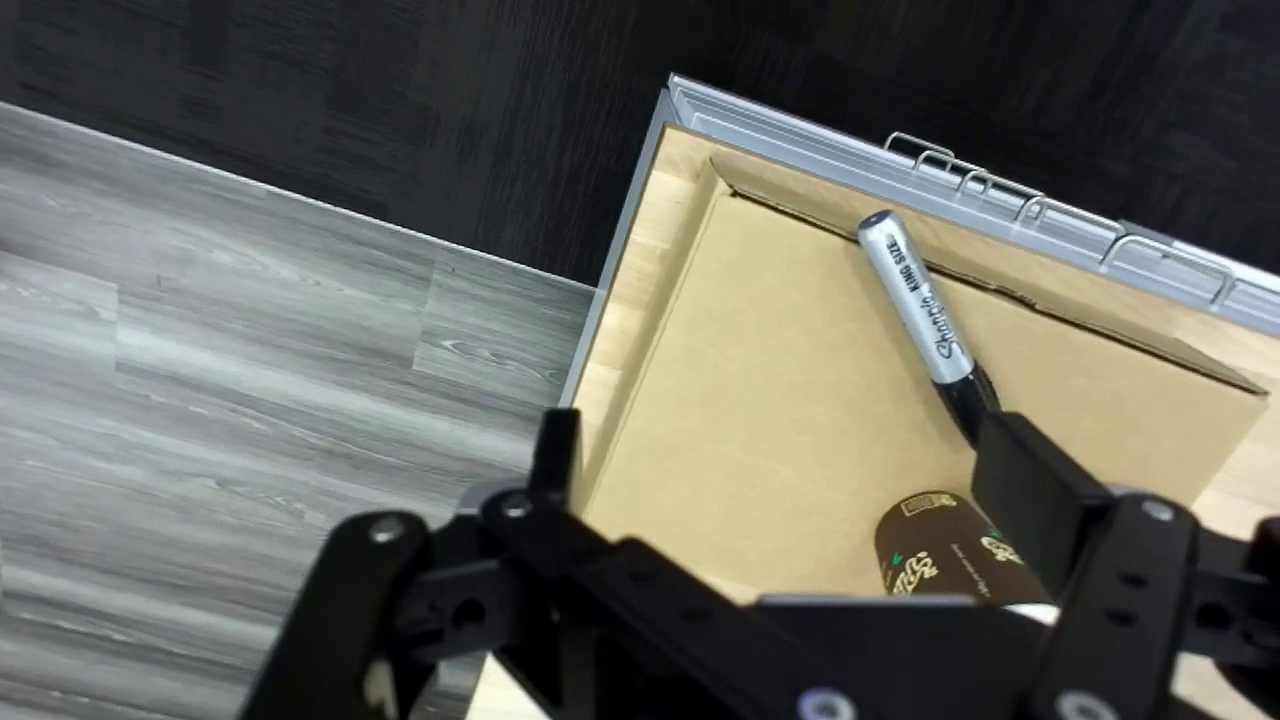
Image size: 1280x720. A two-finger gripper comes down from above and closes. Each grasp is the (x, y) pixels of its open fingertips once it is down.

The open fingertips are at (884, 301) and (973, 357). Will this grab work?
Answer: No

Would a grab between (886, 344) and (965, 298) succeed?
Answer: Yes

